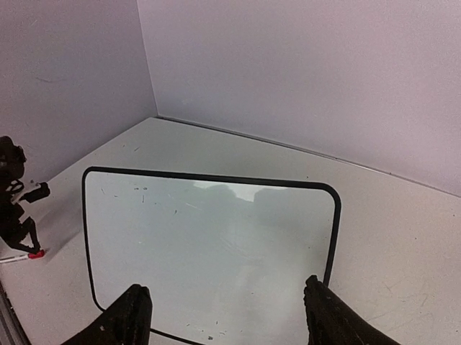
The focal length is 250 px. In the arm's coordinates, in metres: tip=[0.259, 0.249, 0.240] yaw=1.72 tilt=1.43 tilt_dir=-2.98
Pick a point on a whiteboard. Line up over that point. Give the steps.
Whiteboard: pixel (225, 249)
Spot straight below the gripper: below the image
Offset right in the image ~ -0.012 m
Offset up in the image ~ 0.103 m
Image right, in the arm's axes = (cos(yaw), sin(yaw)) = (cos(1.72), sin(1.72)) = (-0.149, 0.989)
Image up, in the arm's axes = (-sin(yaw), cos(yaw)) = (-0.989, -0.149)
Move = offset right * image right + offset up * image up = -0.012 * (-0.149, 0.989) + 0.103 * (-0.989, -0.149) = (-0.100, -0.027) m
New position = tip + move = (0.259, 0.249) + (-0.100, -0.027) = (0.159, 0.222) m
Distance to move = sqrt((-0.100)**2 + (-0.027)**2) = 0.104 m
Lined up before moving (within 0.02 m)? 0.104 >= 0.02, so no
